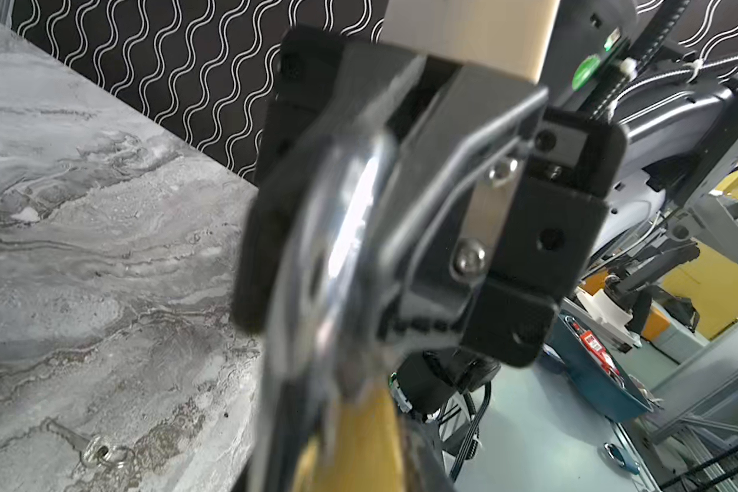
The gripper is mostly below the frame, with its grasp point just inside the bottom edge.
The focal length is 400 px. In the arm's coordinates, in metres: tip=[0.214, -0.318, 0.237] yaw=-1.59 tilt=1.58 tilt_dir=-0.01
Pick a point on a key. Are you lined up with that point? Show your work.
Key: pixel (96, 451)
Going straight down, the gripper lands at: (342, 448)
Error right in the image ≈ -0.058 m
Error up in the image ≈ 0.114 m
Image right, in the arm's axes = (cos(yaw), sin(yaw)) = (cos(-1.59), sin(-1.59)) = (-0.019, -1.000)
Image up, in the arm's axes = (-sin(yaw), cos(yaw)) = (1.000, -0.019)
Move = error right × image right + error up × image up = -0.058 × (-0.019, -1.000) + 0.114 × (1.000, -0.019) = (0.115, 0.056) m
Goal = tip + move = (0.214, -0.318) + (0.115, 0.056) = (0.329, -0.262) m
Distance to move = √(0.115² + 0.056²) = 0.128 m
Lined up (within 0.02 m)? 0.128 ≥ 0.02, so no
